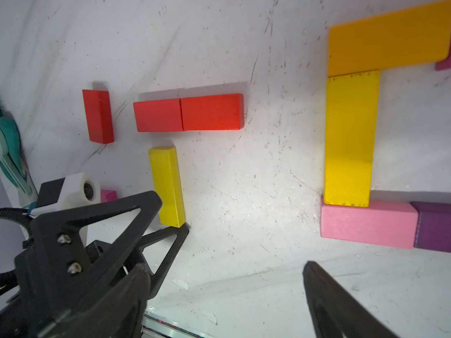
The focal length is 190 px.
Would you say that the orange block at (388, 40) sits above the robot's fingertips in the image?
yes
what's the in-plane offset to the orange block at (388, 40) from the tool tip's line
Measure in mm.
98 mm right, 100 mm up
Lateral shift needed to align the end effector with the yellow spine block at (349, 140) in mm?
89 mm right
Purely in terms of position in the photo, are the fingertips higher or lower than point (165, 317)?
higher
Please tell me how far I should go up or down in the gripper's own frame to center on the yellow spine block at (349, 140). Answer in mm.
42 mm up
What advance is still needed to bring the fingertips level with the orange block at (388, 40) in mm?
around 72 mm
